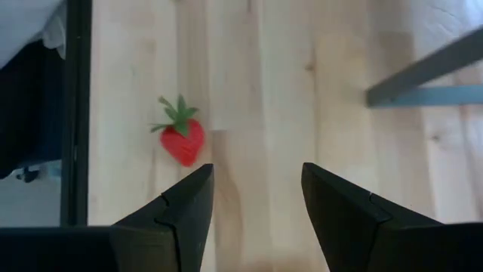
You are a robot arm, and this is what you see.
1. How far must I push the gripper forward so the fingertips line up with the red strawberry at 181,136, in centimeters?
6.2 centimeters.
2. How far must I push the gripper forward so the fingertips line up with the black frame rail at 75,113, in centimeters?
9.1 centimeters.
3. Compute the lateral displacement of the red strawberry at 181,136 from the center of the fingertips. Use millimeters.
51 millimeters to the left.
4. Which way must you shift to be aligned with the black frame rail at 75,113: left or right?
Left.
